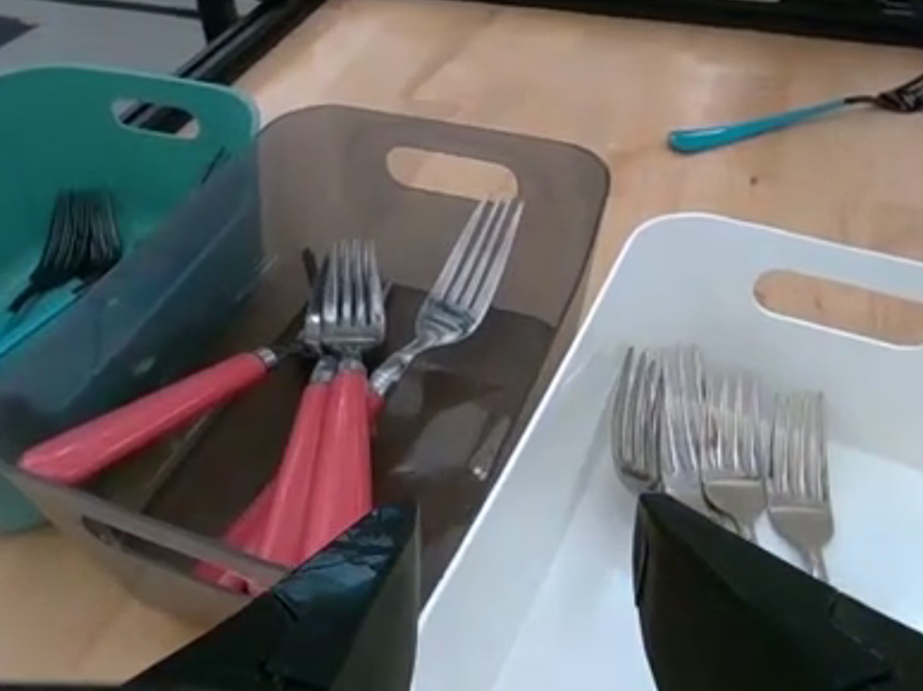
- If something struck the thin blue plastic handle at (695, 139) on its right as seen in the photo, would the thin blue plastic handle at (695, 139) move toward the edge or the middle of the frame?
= the middle
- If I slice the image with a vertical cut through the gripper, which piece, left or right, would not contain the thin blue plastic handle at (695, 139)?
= left
